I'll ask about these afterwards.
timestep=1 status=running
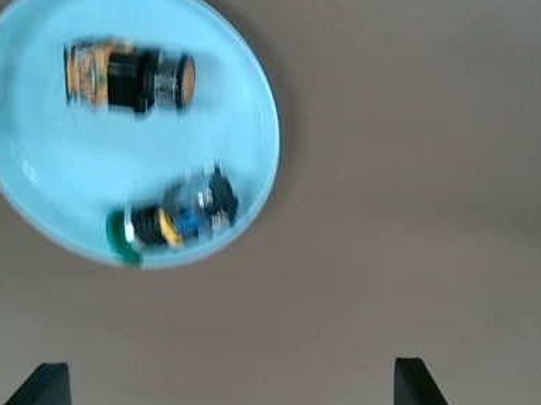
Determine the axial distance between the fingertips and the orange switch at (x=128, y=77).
0.140 meters
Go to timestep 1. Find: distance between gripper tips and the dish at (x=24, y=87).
0.246 meters
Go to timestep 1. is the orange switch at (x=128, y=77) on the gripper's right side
No
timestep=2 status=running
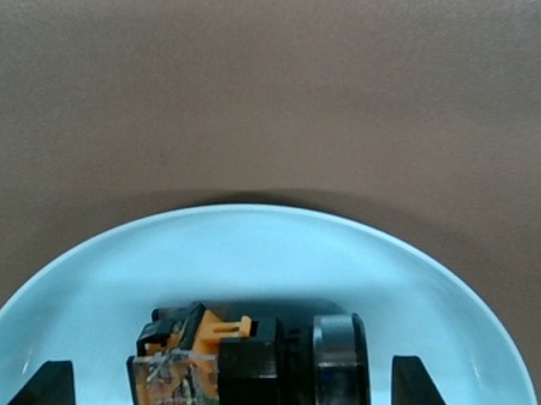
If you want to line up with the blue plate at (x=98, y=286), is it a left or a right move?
Left
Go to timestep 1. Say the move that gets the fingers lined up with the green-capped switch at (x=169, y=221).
Left 0.050 meters, up 0.013 meters
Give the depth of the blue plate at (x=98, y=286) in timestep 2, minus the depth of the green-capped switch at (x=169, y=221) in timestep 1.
-0.155 meters
